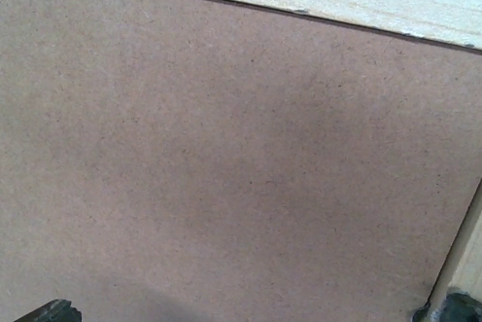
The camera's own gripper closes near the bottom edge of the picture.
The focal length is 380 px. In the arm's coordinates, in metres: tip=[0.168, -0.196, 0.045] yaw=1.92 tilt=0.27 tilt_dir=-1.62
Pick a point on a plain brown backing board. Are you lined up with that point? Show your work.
Plain brown backing board: pixel (241, 184)
Going straight down, the gripper lands at: (276, 268)
Gap right in the picture ≈ -0.010 m
Gap up in the picture ≈ 0.027 m
Picture right, in the arm's axes = (cos(yaw), sin(yaw)) = (cos(1.92), sin(1.92)) = (-0.342, 0.940)
Picture up, in the arm's axes = (-sin(yaw), cos(yaw)) = (-0.940, -0.342)
Move = gap right * picture right + gap up * picture up = -0.010 * (-0.342, 0.940) + 0.027 * (-0.940, -0.342) = (-0.022, -0.019) m
Goal = tip + move = (0.168, -0.196) + (-0.022, -0.019) = (0.146, -0.215) m
Distance to move = sqrt((-0.022)^2 + (-0.019)^2) = 0.029 m
Lined up (within 0.02 m)? 0.029 >= 0.02, so no
